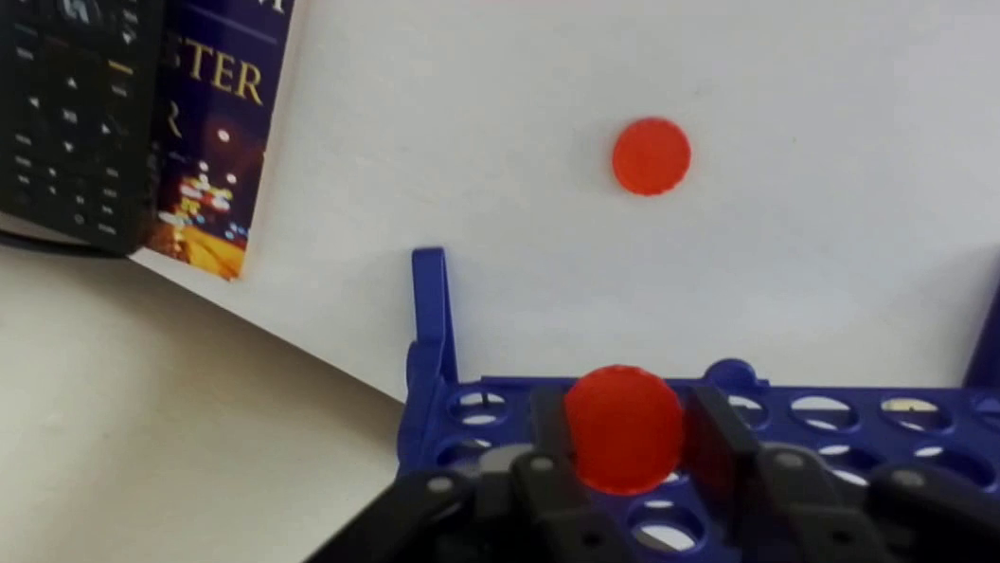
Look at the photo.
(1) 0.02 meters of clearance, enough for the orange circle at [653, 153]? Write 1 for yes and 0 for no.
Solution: 0
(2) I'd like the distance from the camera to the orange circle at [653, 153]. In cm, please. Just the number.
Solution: 28.6
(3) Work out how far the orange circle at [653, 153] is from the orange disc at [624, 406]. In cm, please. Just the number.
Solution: 15.9
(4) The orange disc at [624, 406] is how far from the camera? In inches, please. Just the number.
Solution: 6.4
